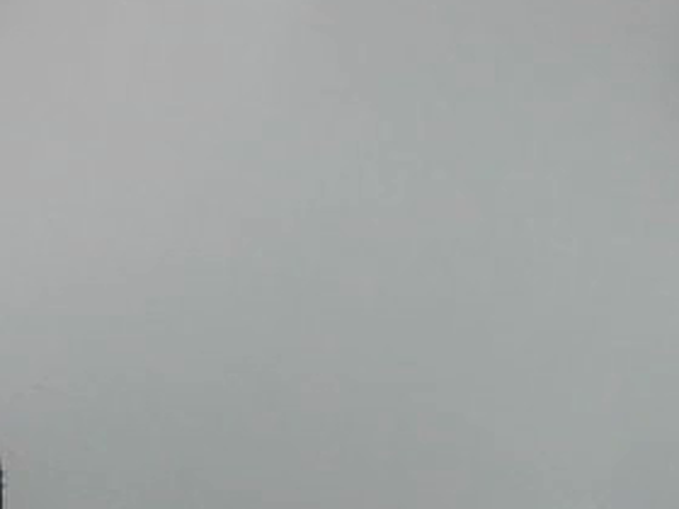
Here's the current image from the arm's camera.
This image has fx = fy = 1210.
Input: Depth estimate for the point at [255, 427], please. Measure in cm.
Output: 41.1
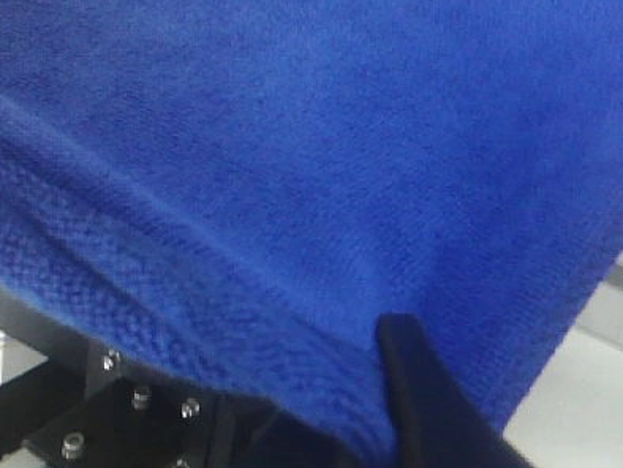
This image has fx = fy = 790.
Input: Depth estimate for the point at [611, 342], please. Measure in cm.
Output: 52.4
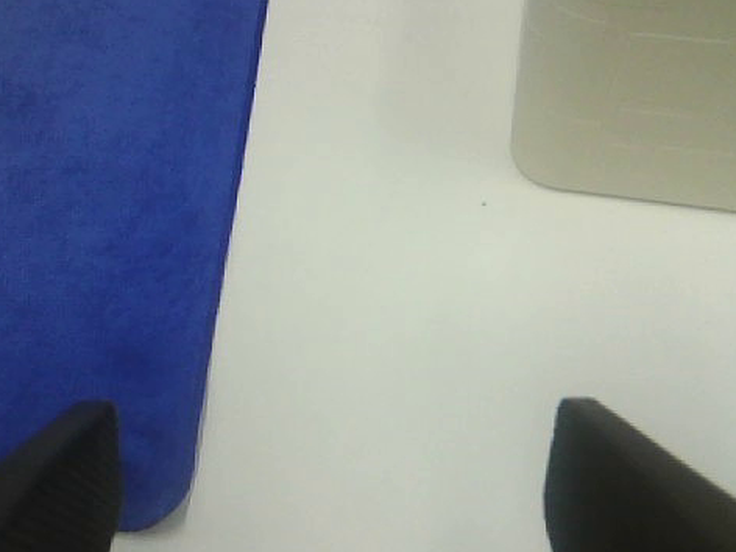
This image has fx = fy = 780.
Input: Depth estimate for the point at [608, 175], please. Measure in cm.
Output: 47.5
